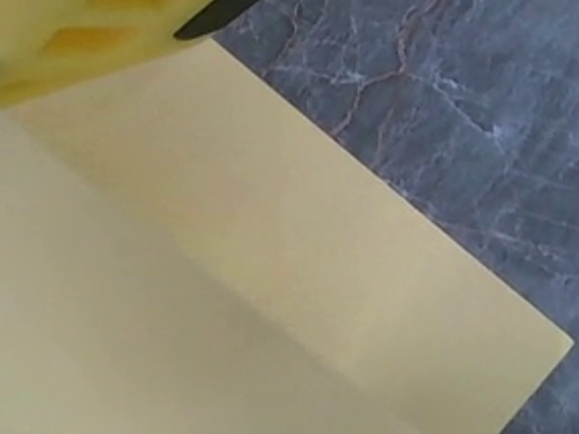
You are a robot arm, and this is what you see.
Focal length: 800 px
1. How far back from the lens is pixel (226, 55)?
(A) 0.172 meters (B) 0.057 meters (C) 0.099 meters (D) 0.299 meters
(A)
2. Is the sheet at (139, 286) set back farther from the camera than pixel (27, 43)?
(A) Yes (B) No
(A)
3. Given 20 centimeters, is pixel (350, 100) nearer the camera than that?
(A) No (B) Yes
(B)
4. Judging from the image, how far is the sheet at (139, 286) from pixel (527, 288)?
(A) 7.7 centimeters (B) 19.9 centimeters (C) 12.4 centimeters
(A)
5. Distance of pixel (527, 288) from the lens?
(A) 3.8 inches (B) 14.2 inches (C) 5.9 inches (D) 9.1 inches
(C)
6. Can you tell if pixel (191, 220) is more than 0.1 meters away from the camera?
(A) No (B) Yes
(B)
